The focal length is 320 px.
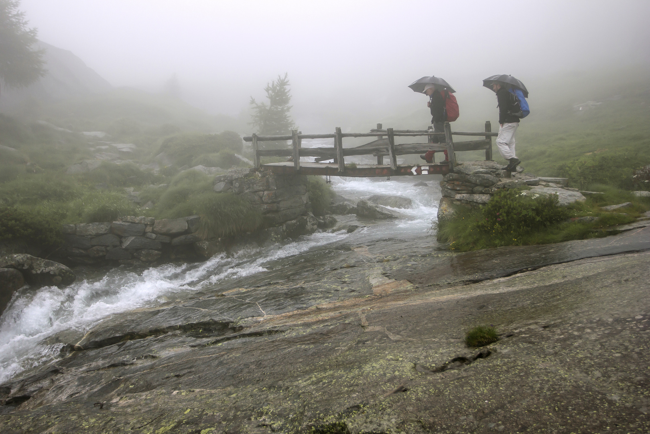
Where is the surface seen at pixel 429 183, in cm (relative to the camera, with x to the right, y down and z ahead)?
(863, -279, 2623)

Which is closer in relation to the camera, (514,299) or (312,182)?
(514,299)

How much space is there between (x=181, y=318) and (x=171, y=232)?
579 centimetres

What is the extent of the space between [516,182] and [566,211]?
4.97ft

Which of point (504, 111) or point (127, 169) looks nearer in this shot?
point (504, 111)

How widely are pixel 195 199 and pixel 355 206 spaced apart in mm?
8534

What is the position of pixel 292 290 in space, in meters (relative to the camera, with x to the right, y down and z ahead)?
(-0.69, 1.57, 6.78)

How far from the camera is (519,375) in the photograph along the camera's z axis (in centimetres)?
244

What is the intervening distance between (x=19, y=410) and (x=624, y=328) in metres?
7.00

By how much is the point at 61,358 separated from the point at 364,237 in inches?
359

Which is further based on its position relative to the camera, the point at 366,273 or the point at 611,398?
the point at 366,273

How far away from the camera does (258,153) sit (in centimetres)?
1278

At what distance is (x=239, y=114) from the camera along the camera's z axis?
230 ft

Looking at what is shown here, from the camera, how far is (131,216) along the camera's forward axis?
36.3 ft

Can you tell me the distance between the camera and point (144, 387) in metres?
3.87

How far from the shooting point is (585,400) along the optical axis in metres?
2.06

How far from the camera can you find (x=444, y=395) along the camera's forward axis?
2.41 meters

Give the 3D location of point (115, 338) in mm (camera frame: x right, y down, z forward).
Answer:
(-3863, 2237, 5875)

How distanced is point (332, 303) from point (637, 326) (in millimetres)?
3879

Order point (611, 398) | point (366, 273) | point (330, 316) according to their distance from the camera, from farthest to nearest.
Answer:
point (366, 273) > point (330, 316) > point (611, 398)

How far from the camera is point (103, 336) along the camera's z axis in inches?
235

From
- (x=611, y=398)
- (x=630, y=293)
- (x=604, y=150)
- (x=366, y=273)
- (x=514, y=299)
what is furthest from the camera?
(x=604, y=150)

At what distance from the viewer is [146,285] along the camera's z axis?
30.2ft
